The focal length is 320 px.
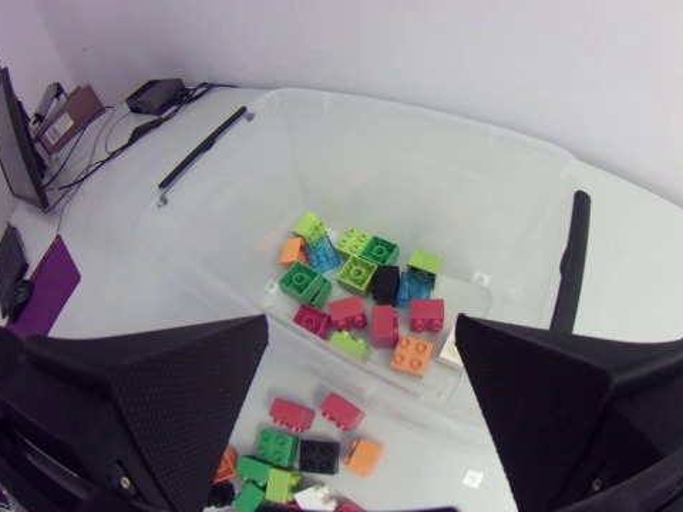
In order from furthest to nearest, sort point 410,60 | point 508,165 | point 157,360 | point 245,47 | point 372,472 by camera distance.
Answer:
point 245,47, point 410,60, point 372,472, point 508,165, point 157,360

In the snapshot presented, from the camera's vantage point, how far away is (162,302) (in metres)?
0.392

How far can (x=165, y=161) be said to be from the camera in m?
0.588

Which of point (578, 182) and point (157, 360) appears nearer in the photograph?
point (157, 360)

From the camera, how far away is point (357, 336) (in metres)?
0.317

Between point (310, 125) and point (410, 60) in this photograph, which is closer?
point (310, 125)

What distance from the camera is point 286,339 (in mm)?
144

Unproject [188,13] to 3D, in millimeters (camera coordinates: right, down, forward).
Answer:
(-395, -588, 566)

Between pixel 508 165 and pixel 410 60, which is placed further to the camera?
pixel 410 60

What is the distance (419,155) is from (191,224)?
0.198 meters

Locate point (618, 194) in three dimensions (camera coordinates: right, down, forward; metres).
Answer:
(0.403, -0.086, 0.339)

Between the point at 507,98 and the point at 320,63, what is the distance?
1.146ft

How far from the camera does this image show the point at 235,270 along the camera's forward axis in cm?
31.7

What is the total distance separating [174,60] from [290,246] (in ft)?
2.767

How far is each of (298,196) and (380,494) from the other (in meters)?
0.317

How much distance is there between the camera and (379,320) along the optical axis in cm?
28.9

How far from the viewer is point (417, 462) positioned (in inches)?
9.48

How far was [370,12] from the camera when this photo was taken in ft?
1.311

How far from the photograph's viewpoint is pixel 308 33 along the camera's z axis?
492 mm

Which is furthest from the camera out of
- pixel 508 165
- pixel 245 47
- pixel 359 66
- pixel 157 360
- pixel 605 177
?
pixel 245 47

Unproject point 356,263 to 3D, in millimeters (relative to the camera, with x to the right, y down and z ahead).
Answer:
(16, 8, 348)

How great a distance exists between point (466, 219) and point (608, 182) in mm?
312

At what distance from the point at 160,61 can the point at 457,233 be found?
107.1 cm
